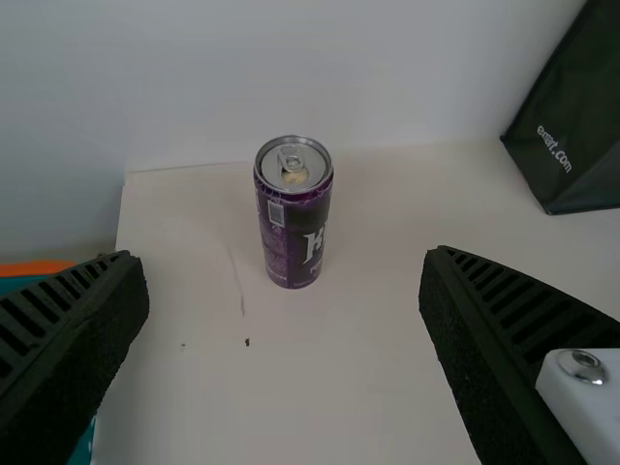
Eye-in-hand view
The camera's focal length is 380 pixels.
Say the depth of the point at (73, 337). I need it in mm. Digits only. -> 79
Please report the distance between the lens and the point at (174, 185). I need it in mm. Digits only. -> 433
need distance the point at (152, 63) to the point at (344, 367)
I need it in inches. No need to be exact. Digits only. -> 13
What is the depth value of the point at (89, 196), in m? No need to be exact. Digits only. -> 0.46
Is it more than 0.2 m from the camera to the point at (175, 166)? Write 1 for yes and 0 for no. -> 1
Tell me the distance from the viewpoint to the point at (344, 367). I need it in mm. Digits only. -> 334
